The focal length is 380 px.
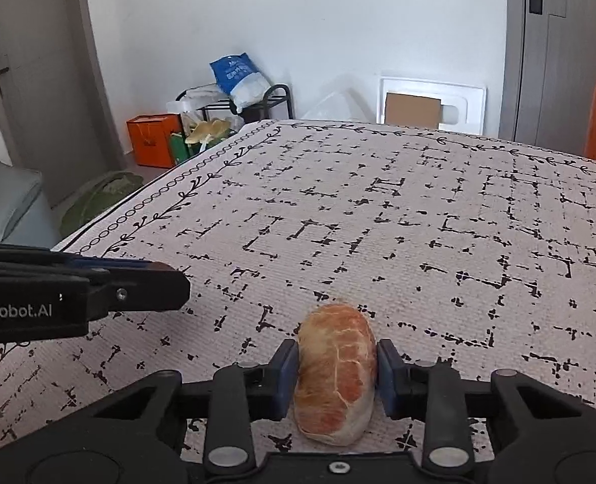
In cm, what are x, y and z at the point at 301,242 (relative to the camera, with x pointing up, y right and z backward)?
(0.0, 0.2, -24.2)

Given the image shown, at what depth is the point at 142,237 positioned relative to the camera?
27.8 cm

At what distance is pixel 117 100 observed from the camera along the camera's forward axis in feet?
7.63

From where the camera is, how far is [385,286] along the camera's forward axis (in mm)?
198

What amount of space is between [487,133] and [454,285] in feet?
4.95

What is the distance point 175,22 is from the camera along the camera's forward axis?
6.082ft

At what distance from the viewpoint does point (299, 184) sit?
31.3 cm

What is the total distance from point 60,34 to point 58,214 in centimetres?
119.6

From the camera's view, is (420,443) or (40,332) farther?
(420,443)

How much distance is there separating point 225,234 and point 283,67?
1.73m

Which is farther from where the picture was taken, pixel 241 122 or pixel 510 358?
pixel 241 122

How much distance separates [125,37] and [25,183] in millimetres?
1456

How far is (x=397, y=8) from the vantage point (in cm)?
132.7

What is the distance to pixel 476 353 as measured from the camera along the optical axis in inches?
6.15

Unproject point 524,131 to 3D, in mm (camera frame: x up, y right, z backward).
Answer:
(475, 927, -1318)

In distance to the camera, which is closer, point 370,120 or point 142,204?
point 142,204

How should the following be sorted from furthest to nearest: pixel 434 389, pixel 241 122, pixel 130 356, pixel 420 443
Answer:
pixel 241 122 > pixel 130 356 > pixel 420 443 > pixel 434 389

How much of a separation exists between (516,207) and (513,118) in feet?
4.54

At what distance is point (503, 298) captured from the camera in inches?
7.01

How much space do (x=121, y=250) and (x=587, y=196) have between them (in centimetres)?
37.5

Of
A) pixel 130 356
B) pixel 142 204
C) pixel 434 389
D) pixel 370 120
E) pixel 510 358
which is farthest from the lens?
pixel 370 120

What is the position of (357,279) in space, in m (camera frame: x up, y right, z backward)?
(-0.021, 0.033, -0.205)

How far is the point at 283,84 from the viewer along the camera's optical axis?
5.925 feet
